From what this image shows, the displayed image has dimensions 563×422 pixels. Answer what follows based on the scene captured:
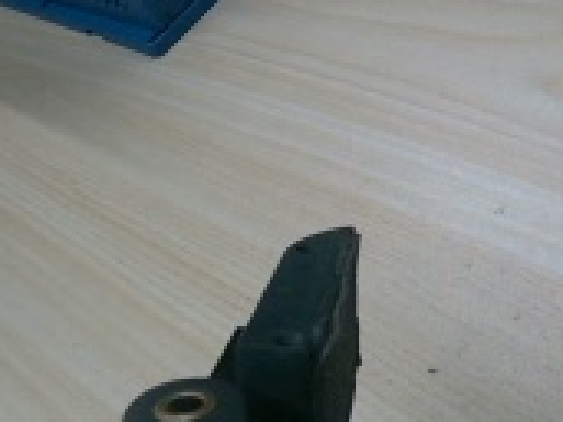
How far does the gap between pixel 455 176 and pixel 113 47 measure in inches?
6.57

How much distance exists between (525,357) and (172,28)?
0.617 ft

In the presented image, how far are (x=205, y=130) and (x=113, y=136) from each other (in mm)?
37

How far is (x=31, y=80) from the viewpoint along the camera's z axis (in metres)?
0.308

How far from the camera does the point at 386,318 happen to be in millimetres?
168

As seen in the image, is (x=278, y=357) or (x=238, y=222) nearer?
(x=278, y=357)

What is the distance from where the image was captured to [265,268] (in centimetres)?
19.5

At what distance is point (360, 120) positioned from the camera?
0.699ft

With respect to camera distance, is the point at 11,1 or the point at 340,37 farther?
the point at 11,1

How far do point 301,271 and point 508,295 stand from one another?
0.086 metres

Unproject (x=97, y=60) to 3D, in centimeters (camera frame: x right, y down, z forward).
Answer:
(-6.9, -5.7, 29.7)

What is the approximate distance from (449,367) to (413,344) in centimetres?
1.1

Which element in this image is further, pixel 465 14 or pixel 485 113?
pixel 465 14

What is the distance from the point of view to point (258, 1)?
0.275 meters

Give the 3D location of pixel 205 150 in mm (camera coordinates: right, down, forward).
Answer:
(-22, -19, 235)

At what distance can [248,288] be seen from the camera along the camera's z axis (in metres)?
0.193

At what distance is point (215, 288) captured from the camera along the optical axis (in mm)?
198

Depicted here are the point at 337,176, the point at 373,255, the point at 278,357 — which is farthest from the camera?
the point at 337,176

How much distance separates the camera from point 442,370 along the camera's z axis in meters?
0.153

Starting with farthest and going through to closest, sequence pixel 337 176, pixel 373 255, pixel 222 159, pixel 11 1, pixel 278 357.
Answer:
pixel 11 1
pixel 222 159
pixel 337 176
pixel 373 255
pixel 278 357

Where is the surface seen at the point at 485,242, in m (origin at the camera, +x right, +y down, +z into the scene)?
(0.049, 0.008, 0.168)

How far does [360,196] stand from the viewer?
7.68 inches
